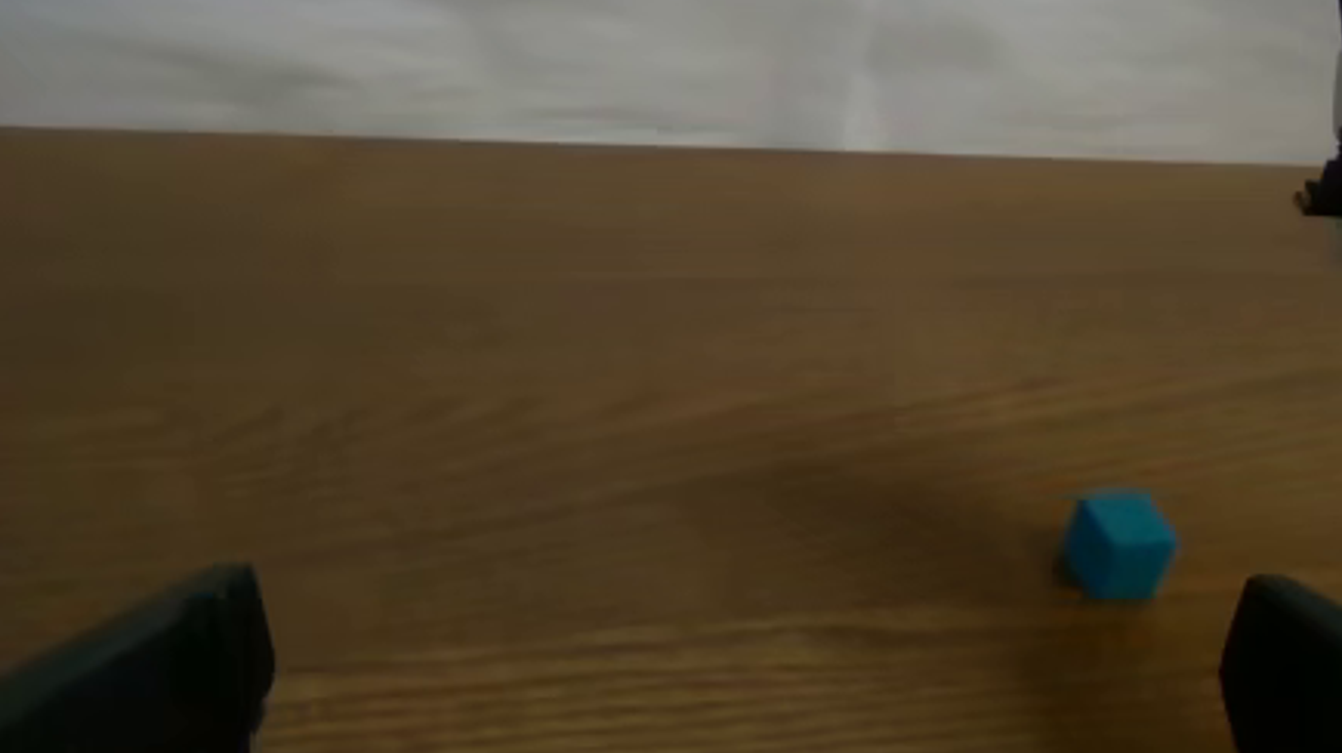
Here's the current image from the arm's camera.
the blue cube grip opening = 4 cm
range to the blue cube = 34 cm
